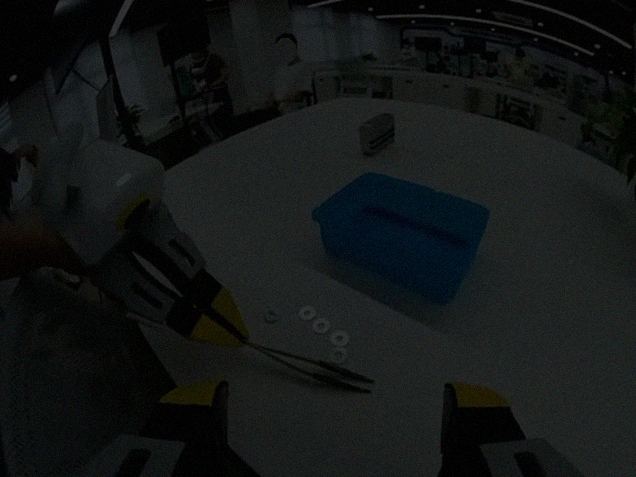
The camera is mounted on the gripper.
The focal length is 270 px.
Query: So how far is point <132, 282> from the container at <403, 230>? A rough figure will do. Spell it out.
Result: eleven inches
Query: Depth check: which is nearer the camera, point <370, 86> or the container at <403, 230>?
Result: the container at <403, 230>
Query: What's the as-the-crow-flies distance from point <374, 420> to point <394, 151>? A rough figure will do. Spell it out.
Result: twenty inches
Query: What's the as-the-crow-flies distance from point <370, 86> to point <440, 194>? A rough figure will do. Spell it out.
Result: one hundred four inches
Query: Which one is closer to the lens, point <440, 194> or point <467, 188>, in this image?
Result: point <440, 194>
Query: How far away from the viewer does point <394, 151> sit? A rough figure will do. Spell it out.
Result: twenty-one inches
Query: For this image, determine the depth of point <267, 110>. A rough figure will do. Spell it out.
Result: seventy-nine inches
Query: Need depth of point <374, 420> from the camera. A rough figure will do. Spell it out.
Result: six inches
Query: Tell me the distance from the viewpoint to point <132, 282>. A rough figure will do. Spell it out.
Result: six inches
